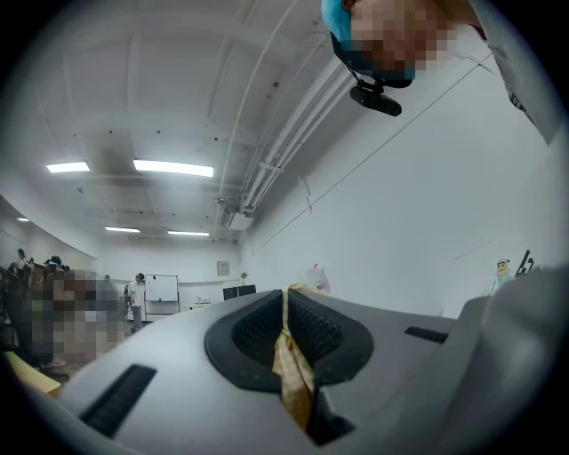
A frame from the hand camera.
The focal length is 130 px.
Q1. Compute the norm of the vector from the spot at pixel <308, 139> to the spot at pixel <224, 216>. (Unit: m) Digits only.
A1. 2.64

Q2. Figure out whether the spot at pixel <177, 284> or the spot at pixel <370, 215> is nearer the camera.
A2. spot at pixel <370, 215>

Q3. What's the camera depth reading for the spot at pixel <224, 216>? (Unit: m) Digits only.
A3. 3.32

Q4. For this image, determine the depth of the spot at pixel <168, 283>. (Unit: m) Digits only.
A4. 3.63

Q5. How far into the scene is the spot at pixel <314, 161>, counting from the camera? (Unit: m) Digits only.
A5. 1.84

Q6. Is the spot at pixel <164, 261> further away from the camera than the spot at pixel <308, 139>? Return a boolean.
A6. True

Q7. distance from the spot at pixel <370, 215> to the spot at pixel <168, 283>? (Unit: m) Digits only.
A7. 5.83

